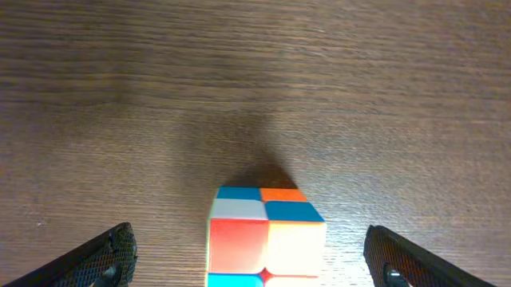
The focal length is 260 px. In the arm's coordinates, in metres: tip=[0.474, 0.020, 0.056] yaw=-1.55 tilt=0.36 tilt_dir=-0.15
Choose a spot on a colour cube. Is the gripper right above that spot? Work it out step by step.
Colour cube: pixel (267, 232)
Going straight down, the gripper lands at: (250, 224)
Error right in the image ≈ 0.007 m
Error up in the image ≈ -0.003 m
Image right, in the arm's axes = (cos(yaw), sin(yaw)) = (cos(-1.55), sin(-1.55)) = (0.021, -1.000)
Image up, in the arm's axes = (-sin(yaw), cos(yaw)) = (1.000, 0.021)
Move = error right * image right + error up * image up = 0.007 * (0.021, -1.000) + (-0.003) * (1.000, 0.021) = (-0.003, -0.007) m
Target = tip + move = (0.474, 0.020) + (-0.003, -0.007) = (0.471, 0.013) m
Length of the move = sqrt((-0.003)^2 + (-0.007)^2) = 0.008 m
Lined up (within 0.02 m)? 0.008 < 0.02, so yes
